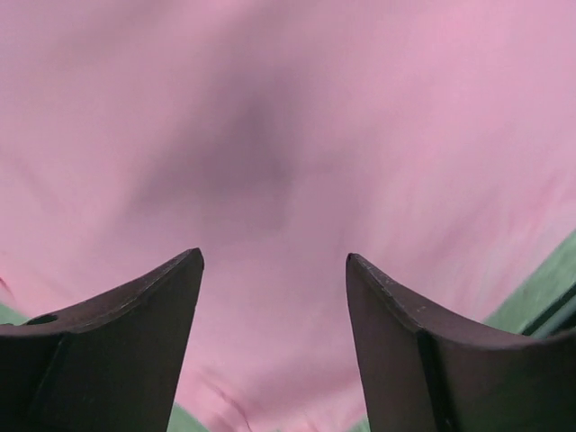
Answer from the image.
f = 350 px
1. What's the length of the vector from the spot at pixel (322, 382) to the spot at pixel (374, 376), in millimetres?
173 millimetres
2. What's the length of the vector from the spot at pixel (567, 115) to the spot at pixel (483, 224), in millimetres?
89 millimetres
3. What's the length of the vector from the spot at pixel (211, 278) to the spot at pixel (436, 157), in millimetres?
156 millimetres
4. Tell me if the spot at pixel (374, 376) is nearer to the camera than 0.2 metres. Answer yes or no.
yes
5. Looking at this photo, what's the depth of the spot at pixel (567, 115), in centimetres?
23.3 centimetres
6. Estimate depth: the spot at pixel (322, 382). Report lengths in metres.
0.257 metres
